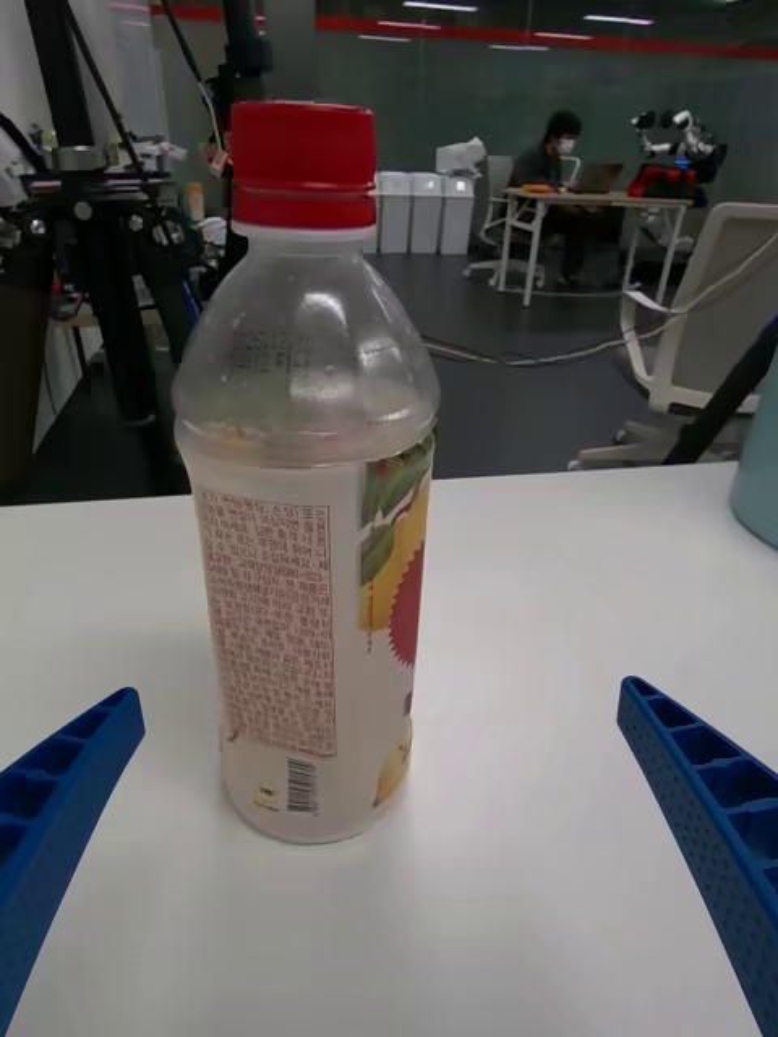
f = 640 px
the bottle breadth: 6.0 cm
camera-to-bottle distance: 14.1 cm
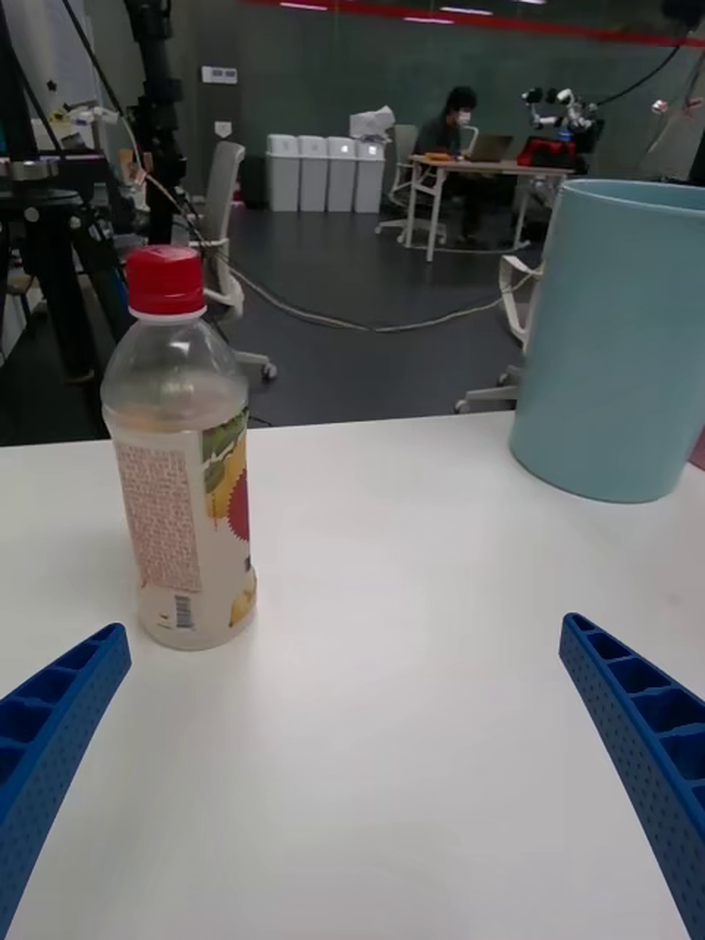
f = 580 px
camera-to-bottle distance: 25.6 cm
